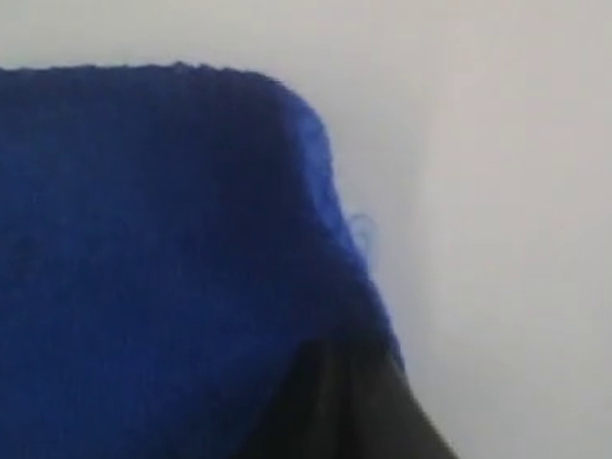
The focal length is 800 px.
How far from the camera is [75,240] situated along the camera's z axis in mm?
123

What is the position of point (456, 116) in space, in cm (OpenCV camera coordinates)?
(2.3, -1.8, 12.3)

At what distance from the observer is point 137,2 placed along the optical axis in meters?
0.129

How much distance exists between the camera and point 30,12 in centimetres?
13.0

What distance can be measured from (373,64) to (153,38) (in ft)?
0.116

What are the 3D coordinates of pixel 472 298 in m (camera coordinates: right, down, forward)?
(0.025, 0.010, 0.121)

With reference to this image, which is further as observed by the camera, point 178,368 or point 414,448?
point 178,368

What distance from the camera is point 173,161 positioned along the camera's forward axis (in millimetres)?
123

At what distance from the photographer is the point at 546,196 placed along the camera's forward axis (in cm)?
12.1

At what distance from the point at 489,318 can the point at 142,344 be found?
0.170 ft

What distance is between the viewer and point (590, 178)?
4.76 inches

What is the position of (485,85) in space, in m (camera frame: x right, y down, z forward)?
(0.028, -0.022, 0.123)

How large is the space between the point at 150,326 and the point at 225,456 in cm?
2.2

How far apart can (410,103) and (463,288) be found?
0.030 metres

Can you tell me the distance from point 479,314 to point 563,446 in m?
0.022

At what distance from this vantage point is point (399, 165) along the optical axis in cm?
12.3

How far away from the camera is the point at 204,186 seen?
123 millimetres

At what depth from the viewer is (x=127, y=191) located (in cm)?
12.3

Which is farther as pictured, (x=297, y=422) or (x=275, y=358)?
(x=275, y=358)

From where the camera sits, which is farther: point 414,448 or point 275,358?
point 275,358

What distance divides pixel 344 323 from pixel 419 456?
37mm
